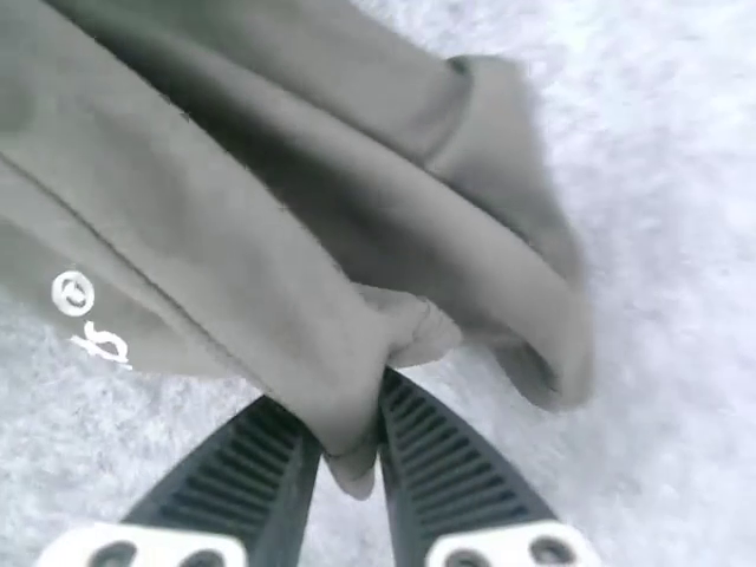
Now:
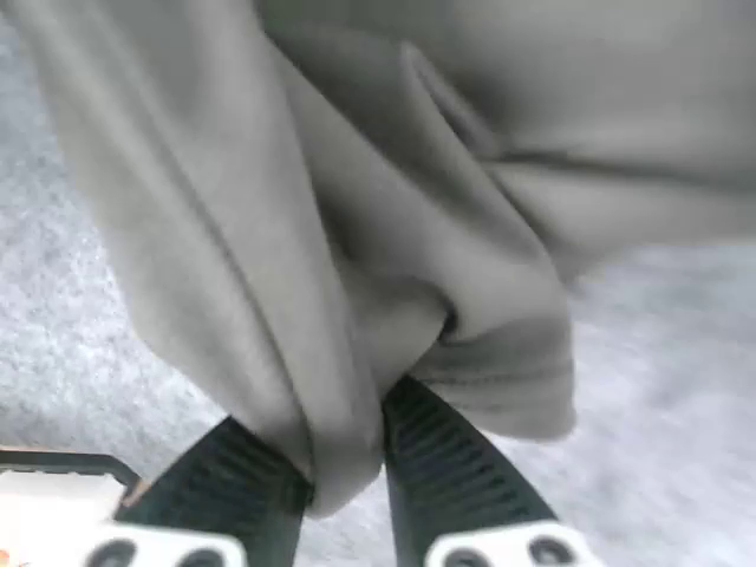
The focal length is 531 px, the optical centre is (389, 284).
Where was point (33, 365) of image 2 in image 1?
out of view
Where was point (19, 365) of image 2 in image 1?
out of view
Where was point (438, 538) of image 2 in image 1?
on the gripper
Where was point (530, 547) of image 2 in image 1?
on the gripper
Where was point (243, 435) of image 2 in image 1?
on the gripper
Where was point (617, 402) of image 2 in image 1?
[366, 521]
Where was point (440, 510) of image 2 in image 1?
on the gripper
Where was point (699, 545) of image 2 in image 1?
out of view
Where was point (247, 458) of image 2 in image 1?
on the gripper
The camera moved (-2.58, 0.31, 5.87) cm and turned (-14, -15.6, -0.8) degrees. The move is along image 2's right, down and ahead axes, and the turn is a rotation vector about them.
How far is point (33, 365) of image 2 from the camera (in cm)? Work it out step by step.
Same point in image 1: out of view, so can't triangulate
Depth by eye ≈ 20.2 cm
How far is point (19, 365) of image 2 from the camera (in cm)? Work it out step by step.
Same point in image 1: out of view, so can't triangulate
Depth by eye ≈ 20.2 cm
